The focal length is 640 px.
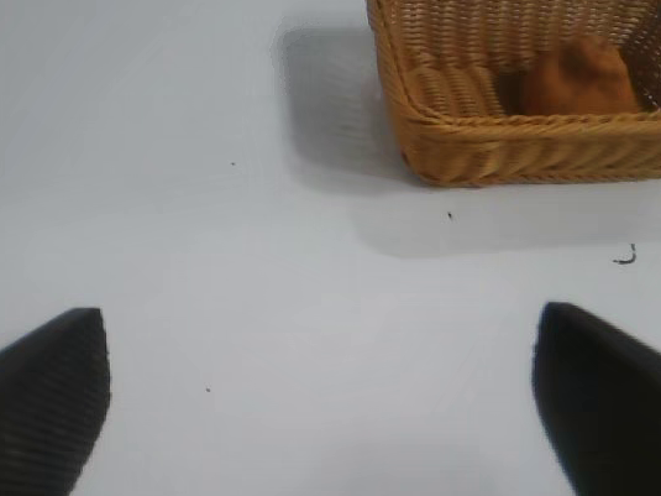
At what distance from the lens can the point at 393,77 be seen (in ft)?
1.252

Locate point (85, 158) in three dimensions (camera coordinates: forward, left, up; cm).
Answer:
(42.7, 16.4, 6.0)

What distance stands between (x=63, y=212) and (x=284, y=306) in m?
0.153

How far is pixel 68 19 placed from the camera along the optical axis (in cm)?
51.4

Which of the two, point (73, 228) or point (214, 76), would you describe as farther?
point (214, 76)

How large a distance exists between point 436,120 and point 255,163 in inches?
5.46

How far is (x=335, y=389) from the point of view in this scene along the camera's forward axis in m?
0.352

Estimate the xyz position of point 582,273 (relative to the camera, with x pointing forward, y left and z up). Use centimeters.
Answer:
(41.1, -16.1, -1.6)

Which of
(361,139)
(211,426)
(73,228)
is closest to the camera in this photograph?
(211,426)

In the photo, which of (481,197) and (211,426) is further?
(481,197)

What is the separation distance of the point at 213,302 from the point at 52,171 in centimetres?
14.7

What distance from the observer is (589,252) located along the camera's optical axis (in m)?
0.421

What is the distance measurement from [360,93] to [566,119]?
0.173 m

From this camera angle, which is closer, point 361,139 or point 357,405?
point 357,405

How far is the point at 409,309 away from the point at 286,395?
0.297 feet

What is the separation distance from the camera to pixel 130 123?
450mm

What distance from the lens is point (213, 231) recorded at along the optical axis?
40.2cm

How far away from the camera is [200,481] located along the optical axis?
32.0 centimetres

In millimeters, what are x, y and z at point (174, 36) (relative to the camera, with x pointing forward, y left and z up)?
(514, 127, 172)

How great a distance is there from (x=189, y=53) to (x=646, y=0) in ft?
1.169

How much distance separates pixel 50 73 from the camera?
1.553 ft

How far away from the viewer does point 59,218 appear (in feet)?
1.306

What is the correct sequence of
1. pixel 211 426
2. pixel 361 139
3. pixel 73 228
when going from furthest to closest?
pixel 361 139 → pixel 73 228 → pixel 211 426
